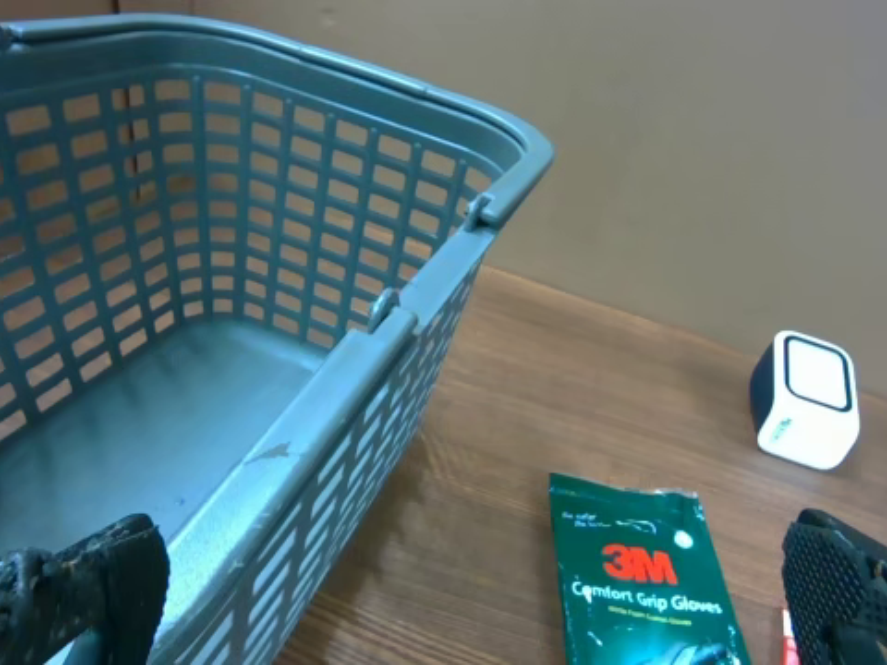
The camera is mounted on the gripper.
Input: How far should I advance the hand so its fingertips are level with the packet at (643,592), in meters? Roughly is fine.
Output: Roughly 0.24 m ahead of the tips.
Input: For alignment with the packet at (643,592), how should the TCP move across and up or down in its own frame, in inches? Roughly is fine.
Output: The gripper should go 5 in to the right and 11 in down.
